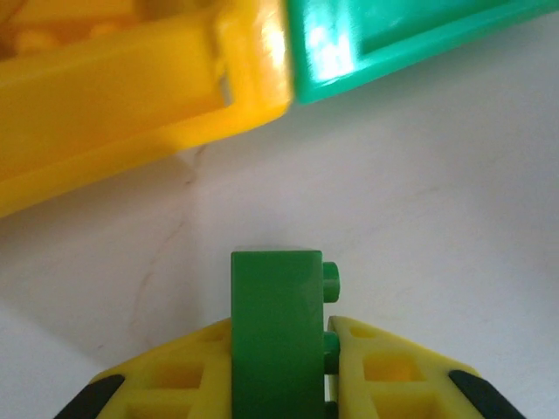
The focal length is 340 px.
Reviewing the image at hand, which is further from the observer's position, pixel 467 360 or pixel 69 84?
pixel 467 360

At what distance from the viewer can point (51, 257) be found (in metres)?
0.102

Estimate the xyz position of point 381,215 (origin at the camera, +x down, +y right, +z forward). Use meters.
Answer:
(0.002, 0.035, 0.118)

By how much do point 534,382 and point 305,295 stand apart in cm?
10.6

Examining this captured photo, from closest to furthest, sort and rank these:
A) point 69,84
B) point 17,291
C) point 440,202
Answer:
point 69,84
point 17,291
point 440,202

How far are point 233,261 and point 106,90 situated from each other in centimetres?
4.3

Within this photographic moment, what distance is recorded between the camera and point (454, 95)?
4.97 inches

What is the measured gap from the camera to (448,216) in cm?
12.1

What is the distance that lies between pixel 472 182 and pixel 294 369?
9.6 centimetres

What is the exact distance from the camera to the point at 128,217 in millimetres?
106

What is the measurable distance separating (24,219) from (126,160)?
50mm

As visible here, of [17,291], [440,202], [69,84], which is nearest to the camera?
[69,84]

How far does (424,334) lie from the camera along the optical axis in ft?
0.381

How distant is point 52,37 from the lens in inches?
3.01

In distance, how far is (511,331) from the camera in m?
0.121

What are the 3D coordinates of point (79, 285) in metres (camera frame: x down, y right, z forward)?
(0.023, -0.060, 0.103)

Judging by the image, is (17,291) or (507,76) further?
(507,76)

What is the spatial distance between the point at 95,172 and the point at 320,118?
2.87 inches

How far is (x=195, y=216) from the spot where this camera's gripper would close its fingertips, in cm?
4.6

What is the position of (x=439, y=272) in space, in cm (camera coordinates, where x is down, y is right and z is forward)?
(2.2, 5.6, 11.9)

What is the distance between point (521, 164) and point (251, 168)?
0.101 m

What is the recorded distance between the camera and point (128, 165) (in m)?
0.080

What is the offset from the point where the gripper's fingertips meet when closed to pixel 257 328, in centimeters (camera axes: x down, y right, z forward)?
(-1.0, -0.6, -2.1)

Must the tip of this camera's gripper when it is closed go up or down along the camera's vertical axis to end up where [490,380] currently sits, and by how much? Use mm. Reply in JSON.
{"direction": "down", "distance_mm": 25}

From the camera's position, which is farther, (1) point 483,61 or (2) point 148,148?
(1) point 483,61

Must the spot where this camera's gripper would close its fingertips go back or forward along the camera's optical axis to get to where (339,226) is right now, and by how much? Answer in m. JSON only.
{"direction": "forward", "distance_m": 0.022}

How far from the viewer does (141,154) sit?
0.078 m
